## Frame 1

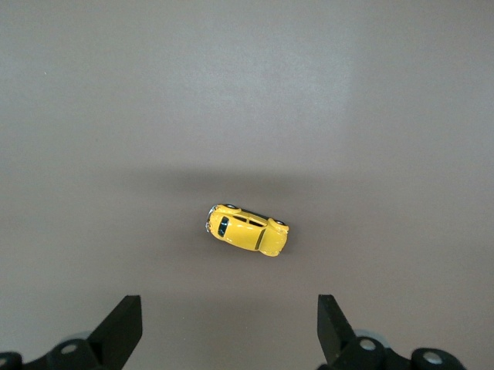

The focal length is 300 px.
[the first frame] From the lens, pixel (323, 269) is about 16.7 inches away.
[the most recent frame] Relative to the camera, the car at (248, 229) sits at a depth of 14.7 inches.
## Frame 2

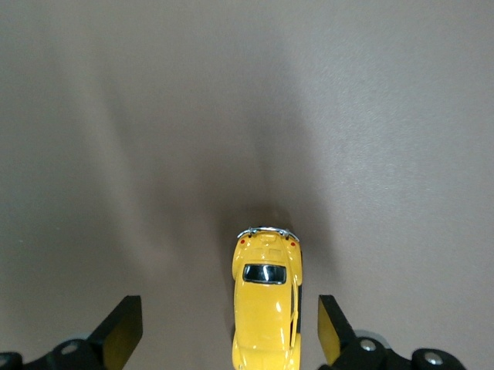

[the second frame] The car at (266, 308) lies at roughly 7.0 inches from the camera.
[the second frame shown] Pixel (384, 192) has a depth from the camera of 7.5 inches.
